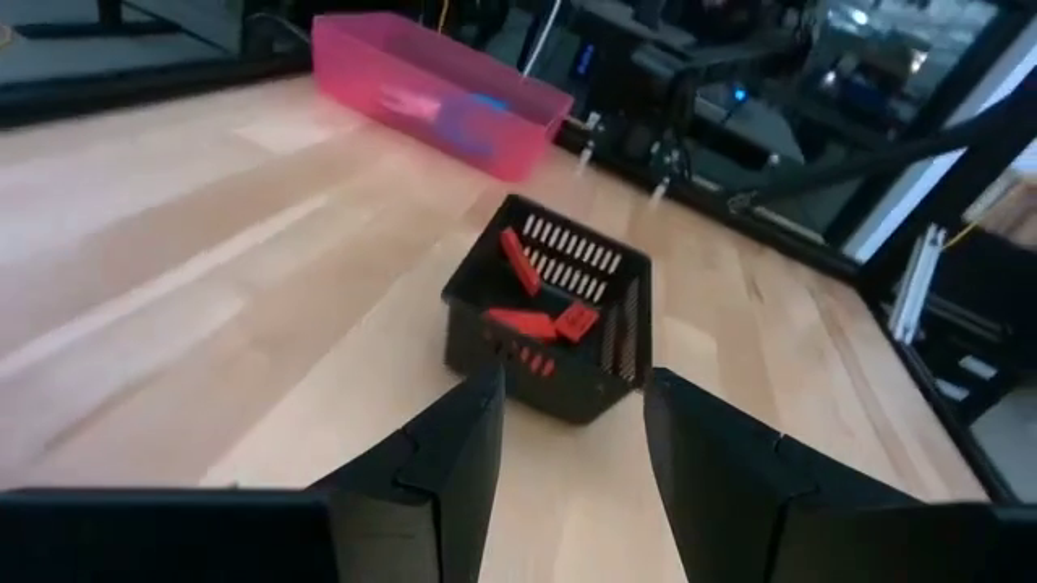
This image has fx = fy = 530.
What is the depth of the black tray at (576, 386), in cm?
27.7
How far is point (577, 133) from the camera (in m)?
0.73
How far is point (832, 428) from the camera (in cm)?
40.2
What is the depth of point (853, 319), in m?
0.61
